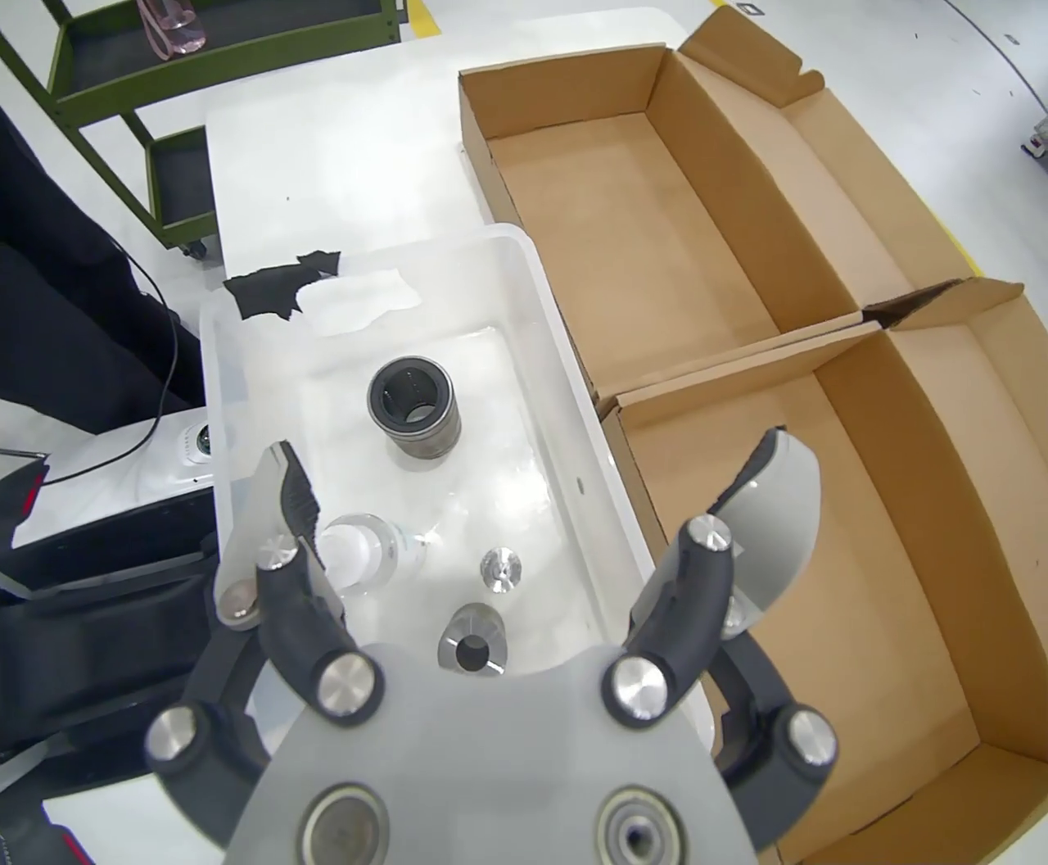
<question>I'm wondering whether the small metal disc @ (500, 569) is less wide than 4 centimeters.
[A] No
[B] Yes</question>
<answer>B</answer>
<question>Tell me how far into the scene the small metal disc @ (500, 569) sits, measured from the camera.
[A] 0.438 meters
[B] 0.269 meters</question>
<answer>B</answer>
